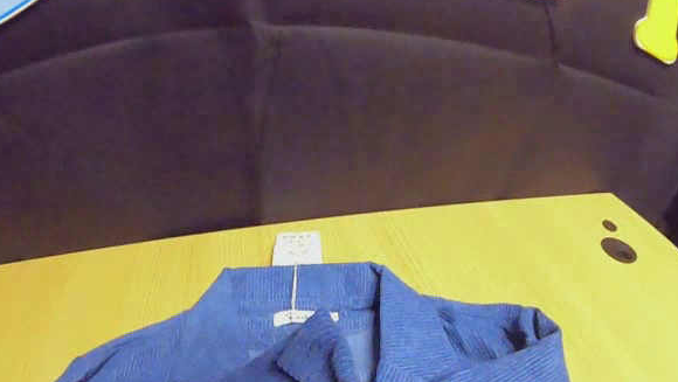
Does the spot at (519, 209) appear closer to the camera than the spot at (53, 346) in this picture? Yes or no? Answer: No
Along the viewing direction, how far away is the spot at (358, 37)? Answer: Around 318mm
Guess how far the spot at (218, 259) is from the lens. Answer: Around 373mm
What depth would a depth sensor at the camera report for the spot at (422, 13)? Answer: Around 310mm
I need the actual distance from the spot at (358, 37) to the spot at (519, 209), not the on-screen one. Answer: Around 307mm
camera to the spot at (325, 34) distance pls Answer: Around 313mm
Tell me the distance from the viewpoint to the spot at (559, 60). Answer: Around 344mm
